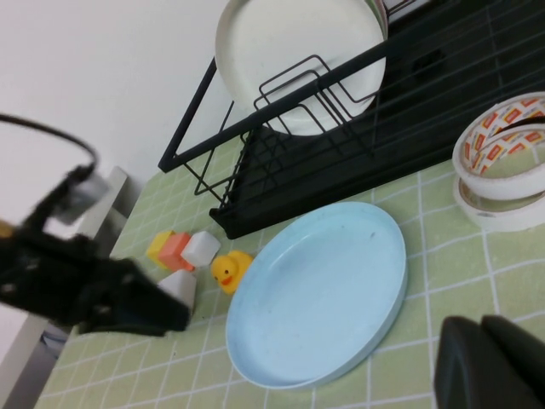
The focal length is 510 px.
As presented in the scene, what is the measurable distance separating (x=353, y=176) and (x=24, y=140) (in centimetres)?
74.6

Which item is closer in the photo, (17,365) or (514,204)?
(514,204)

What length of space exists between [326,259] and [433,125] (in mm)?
161

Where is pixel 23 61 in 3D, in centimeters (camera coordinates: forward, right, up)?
(86.1, -40.8, 25.5)

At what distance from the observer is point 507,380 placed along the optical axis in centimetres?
8.8

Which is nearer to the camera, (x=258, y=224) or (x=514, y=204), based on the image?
(x=514, y=204)

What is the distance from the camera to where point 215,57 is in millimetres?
598

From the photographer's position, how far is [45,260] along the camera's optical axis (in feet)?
1.23

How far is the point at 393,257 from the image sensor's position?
442 mm

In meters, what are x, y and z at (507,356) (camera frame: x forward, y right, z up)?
(0.097, 0.044, -0.026)

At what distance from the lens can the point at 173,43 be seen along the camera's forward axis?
789mm

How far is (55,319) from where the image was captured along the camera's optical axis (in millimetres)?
378

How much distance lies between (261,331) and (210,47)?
475 millimetres

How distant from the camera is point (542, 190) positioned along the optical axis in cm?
37.3

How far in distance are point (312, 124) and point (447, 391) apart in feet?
1.69

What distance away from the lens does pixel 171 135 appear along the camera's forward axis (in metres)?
0.93

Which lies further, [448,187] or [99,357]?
[99,357]
